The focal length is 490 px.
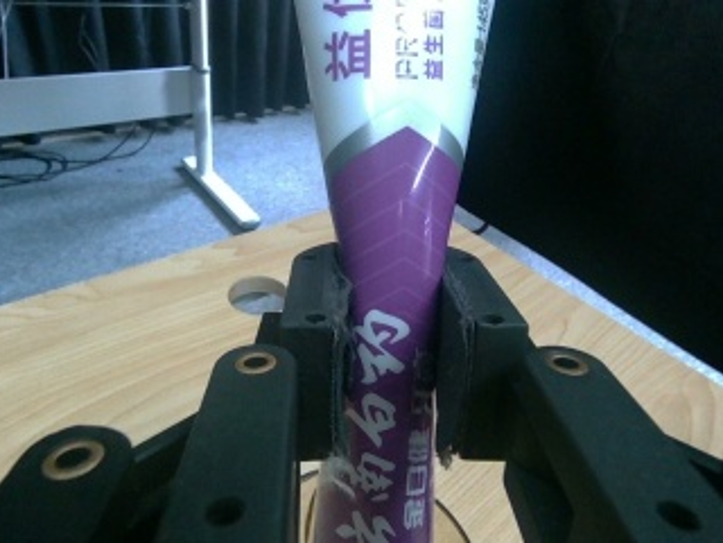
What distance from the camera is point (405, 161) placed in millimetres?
82

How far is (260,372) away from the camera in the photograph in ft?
0.233

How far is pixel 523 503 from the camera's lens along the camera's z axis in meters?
0.073

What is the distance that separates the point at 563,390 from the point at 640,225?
1074 millimetres

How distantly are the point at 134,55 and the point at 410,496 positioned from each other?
1.924m

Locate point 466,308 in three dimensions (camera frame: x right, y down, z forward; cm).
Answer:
(1.7, 0.6, 8.1)

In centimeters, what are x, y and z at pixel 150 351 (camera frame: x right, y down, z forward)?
(-14.4, 5.5, 32.6)

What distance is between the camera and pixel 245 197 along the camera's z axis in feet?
5.270

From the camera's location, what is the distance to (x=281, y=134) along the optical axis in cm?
208.0

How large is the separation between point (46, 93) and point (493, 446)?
1.522 m

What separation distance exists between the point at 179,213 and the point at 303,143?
73.9 cm

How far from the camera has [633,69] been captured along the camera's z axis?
89.1 cm

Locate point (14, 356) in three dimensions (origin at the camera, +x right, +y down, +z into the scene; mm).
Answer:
(-226, 55, 304)

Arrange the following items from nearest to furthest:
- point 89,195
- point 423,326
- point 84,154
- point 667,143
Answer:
point 423,326
point 667,143
point 89,195
point 84,154

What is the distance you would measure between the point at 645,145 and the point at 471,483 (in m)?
0.874

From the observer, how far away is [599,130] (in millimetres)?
963

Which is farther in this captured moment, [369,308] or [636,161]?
[636,161]

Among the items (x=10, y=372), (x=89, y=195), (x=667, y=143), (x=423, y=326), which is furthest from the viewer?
(x=89, y=195)

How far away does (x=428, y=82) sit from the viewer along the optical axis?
79 millimetres

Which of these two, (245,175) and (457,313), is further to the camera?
(245,175)

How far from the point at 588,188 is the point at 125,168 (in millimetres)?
1447

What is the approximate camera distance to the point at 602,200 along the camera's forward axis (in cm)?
101.2

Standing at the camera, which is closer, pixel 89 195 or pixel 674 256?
pixel 674 256
